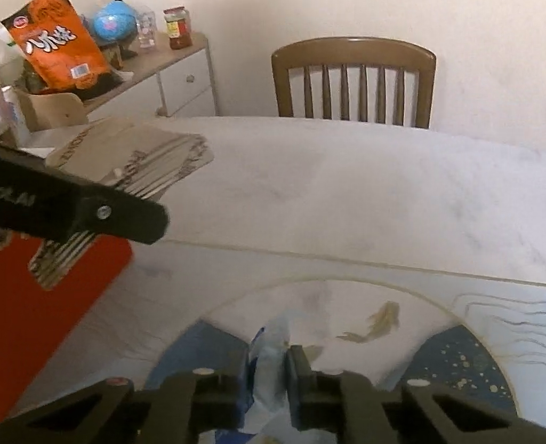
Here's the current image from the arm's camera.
> Tell me whether pixel (346, 239) is closer to the camera than pixel (91, 347).
No.
> From the camera, how far is pixel (538, 295) in centimetres?
The distance from the camera to pixel (538, 295) is 26.5 centimeters.
> Which is closer: pixel (362, 119), pixel (24, 85)?
Depth-wise, of pixel (362, 119) and pixel (24, 85), the nearer is pixel (24, 85).
